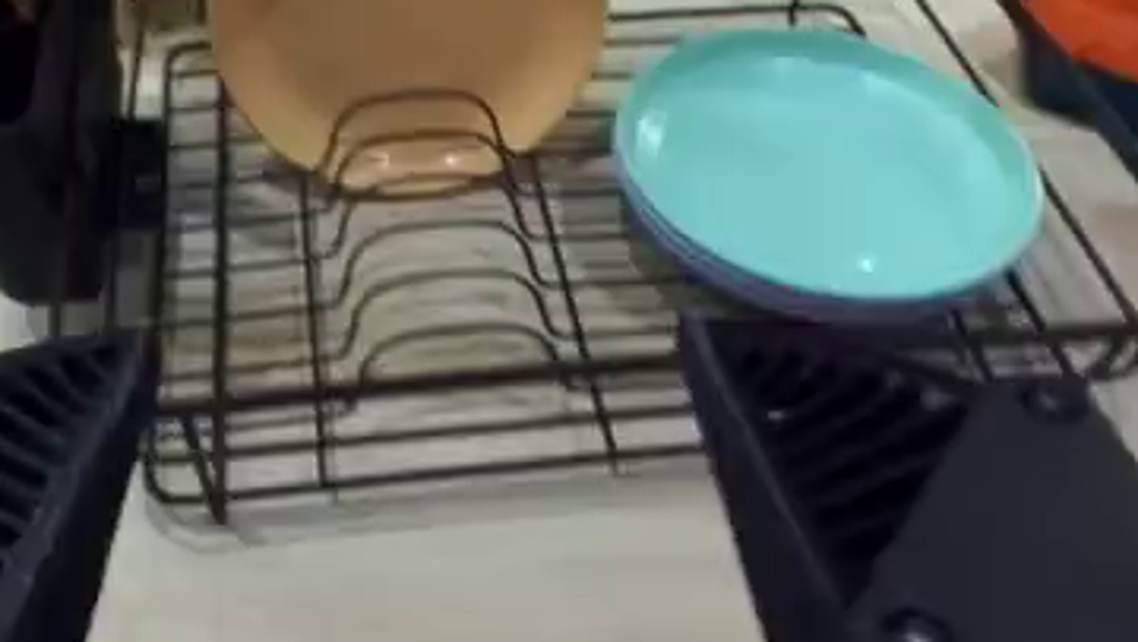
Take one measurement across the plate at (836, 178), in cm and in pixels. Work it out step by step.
Real span ≈ 17.4 cm
Edge pixels: (621, 175), (1038, 175)
Span in the image = 1038 - 621 = 417 px
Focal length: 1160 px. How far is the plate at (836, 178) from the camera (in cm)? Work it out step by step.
Distance = focal length × real span / span in the image = 1160 × 17.4 / 417 = 48.4 cm
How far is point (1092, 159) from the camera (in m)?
0.569
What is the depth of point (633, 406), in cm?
46.3
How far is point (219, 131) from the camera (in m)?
0.575
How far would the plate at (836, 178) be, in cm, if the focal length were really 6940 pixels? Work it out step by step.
Distance = focal length × real span / span in the image = 6940 × 17.4 / 417 = 289.6 cm
